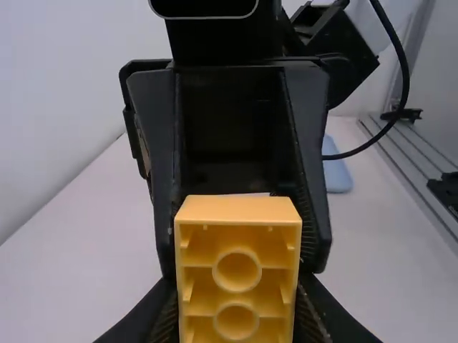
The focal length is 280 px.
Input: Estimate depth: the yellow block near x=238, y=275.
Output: 7.7 cm
